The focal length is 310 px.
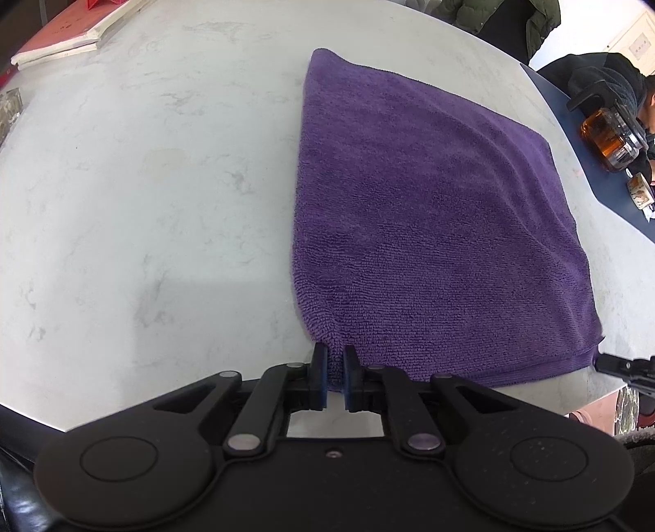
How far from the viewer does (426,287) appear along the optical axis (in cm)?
20.2

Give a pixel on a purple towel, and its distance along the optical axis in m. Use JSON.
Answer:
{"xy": [417, 213], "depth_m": 0.220}

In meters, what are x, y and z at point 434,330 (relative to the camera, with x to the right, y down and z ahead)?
(0.064, 0.033, 0.193)

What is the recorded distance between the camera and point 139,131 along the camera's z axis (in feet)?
0.631

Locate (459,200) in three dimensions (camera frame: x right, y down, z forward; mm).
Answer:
(102, -67, 237)

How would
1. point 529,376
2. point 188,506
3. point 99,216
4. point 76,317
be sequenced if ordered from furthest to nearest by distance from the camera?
point 529,376 → point 99,216 → point 76,317 → point 188,506

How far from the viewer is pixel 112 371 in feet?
0.455

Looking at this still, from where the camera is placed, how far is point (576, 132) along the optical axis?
43.5 cm

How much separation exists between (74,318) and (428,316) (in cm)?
23.2

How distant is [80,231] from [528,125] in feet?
1.779

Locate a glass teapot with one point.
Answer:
[610,138]

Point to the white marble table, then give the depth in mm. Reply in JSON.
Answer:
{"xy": [143, 184], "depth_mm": 180}

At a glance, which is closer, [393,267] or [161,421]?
[161,421]

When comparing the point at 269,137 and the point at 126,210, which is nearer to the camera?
the point at 126,210

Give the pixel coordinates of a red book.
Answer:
(69, 32)

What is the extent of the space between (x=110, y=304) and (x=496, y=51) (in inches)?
30.22

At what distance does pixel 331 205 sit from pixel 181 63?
0.237 metres

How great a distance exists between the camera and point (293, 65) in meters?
0.260

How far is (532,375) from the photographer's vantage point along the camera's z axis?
207 millimetres

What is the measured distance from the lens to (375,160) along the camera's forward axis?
22.6 cm

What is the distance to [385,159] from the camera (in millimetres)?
230
